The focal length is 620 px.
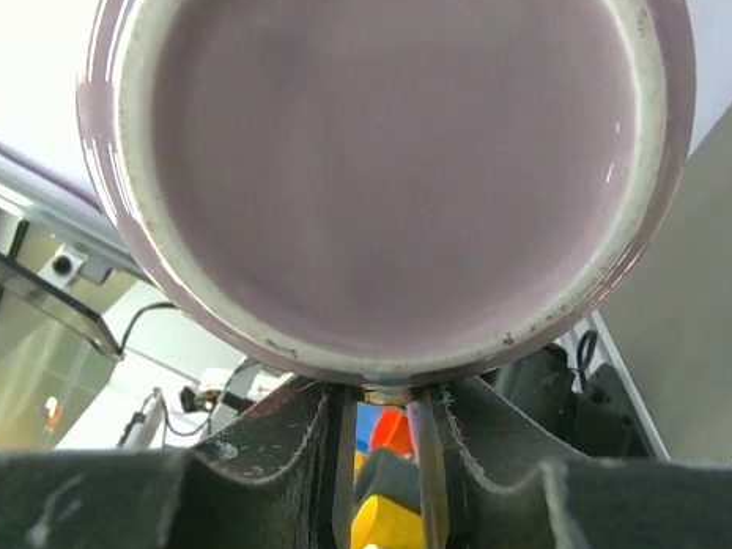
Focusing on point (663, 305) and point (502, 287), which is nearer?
point (502, 287)

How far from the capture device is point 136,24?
81mm

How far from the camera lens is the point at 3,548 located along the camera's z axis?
0.106 feet

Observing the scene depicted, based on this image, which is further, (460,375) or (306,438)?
(460,375)

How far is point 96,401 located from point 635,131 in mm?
3729

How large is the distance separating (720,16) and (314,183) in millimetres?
715

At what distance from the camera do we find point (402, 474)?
851 millimetres

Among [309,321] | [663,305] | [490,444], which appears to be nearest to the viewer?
[490,444]

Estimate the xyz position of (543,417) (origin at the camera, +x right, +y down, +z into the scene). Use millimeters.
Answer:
(140, 113, 482)

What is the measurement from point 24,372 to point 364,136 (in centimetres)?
390.1

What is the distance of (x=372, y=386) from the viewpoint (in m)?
0.103

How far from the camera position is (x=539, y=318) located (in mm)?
95

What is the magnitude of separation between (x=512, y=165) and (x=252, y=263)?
4.2 centimetres

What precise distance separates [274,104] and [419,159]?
0.074 ft

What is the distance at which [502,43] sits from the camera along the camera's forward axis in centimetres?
8.5

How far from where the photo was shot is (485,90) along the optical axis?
0.287 feet

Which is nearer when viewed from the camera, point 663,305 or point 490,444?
point 490,444

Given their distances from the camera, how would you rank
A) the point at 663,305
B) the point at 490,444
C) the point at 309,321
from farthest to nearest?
1. the point at 663,305
2. the point at 309,321
3. the point at 490,444

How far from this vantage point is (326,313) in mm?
98

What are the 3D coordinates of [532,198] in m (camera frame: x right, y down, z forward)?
(0.025, -0.012, 0.092)

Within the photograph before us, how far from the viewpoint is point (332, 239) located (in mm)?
95

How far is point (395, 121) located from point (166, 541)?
0.226 feet

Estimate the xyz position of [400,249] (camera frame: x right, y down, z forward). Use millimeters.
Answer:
(5, -4, 95)
